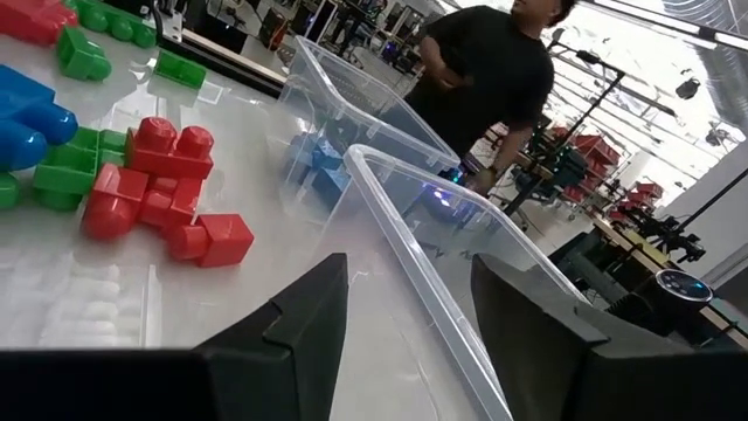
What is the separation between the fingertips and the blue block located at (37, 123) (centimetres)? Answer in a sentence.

Measured at the fingertips, my distance to the blue block located at (37, 123) is 27.4cm.

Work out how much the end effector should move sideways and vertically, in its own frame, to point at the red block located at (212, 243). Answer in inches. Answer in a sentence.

The in-plane displacement from the gripper axis to the red block located at (212, 243) amounts to 5.3in left and 2.8in down.

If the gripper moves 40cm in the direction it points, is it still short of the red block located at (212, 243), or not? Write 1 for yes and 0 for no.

0

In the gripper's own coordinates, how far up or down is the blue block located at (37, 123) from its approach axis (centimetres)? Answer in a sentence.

The up/down move of the end effector in its own frame that lines it up with the blue block located at (37, 123) is 2.4cm up.

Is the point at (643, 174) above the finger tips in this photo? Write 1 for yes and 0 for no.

1.

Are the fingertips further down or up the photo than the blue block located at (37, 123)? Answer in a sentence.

In the photo, the fingertips appear further down.

